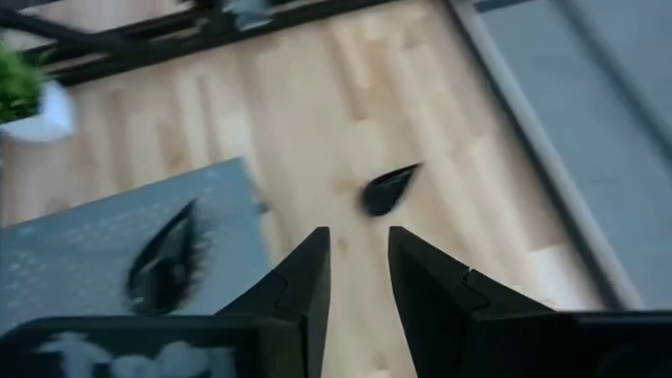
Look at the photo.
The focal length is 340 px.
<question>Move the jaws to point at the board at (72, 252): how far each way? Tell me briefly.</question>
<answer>Translate 238 mm left and 101 mm down.</answer>
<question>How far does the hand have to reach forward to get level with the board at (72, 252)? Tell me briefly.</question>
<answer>The board at (72, 252) is 158 mm ahead.</answer>
